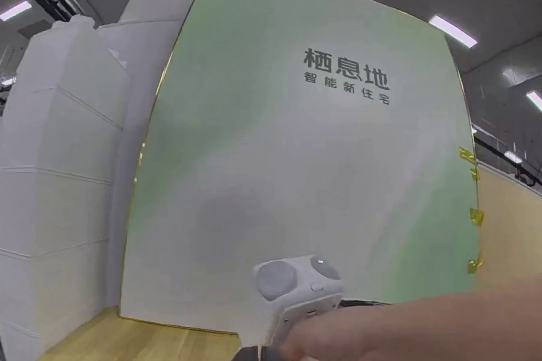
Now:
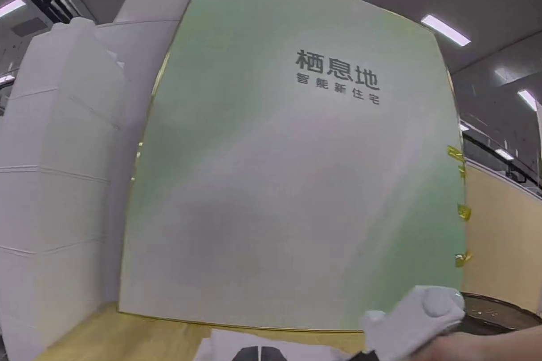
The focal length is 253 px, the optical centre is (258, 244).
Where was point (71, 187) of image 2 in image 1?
[71, 189]
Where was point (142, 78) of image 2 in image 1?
[146, 78]
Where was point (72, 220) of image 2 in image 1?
[72, 222]
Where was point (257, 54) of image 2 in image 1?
[263, 53]
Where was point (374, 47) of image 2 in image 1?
[383, 46]
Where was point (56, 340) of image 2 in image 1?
[55, 345]
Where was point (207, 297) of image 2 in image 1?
[210, 303]
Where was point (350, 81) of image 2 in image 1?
[359, 81]
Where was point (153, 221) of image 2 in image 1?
[156, 224]
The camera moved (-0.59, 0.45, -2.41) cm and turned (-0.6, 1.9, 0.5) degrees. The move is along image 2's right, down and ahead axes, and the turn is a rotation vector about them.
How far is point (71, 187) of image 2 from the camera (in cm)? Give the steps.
Same point in image 1: (71, 189)
Lens distortion: too large to triangulate
Depth by eye ≈ 43.1 cm
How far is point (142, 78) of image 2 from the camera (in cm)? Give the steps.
Same point in image 1: (146, 78)
Lens distortion: too large to triangulate
Depth by eye ≈ 61.2 cm
